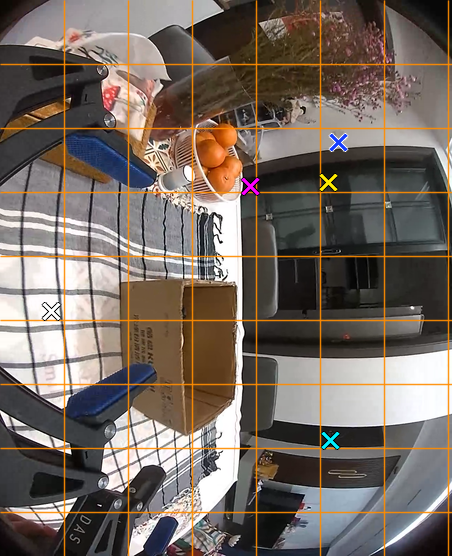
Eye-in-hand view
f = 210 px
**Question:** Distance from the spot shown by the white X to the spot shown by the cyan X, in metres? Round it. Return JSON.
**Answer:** {"answer_m": 3.47}

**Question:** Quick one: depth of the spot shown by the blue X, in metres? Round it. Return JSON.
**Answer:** {"answer_m": 1.25}

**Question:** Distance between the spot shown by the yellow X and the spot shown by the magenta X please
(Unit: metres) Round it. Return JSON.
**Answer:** {"answer_m": 0.71}

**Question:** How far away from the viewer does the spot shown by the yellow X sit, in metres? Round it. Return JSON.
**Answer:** {"answer_m": 1.41}

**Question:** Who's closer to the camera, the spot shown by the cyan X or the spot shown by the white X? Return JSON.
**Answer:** {"answer": "spot shown by the white X"}

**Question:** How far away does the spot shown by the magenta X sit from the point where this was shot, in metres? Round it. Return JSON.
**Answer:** {"answer_m": 1.80}

